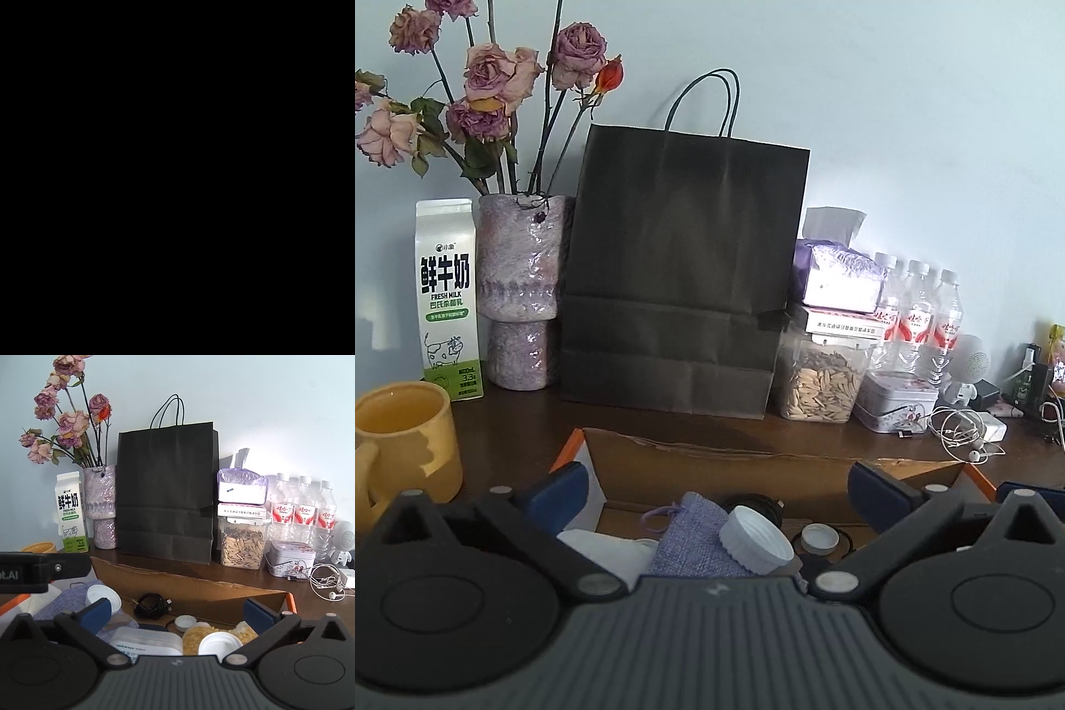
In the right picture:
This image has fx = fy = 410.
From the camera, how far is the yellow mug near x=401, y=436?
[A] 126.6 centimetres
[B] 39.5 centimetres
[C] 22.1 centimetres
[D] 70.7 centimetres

C

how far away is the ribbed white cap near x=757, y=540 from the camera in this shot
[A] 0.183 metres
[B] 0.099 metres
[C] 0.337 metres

A

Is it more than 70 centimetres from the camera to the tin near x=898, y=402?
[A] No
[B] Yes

A

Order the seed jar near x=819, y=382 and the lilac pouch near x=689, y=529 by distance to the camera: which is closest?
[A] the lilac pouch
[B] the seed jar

A

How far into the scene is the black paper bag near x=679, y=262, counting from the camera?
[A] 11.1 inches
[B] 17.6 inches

B

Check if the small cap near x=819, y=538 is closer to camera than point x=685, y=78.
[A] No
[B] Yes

B

